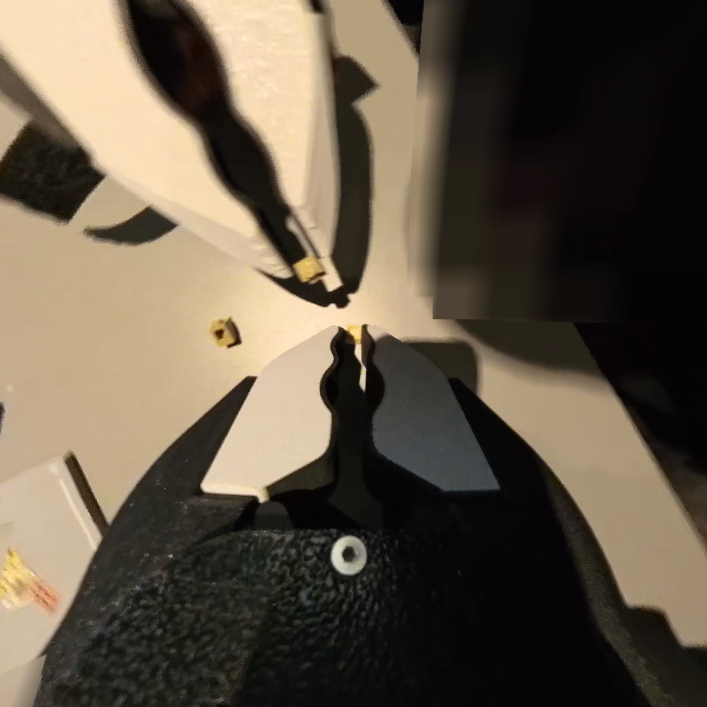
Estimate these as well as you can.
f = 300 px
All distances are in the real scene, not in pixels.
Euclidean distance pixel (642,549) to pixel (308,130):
22.4 centimetres.
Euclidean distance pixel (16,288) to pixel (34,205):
6.3 centimetres.
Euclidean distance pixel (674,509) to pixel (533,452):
14.1 centimetres.
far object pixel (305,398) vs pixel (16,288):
Pixel (16,288).
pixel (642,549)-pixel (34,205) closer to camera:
Pixel (34,205).
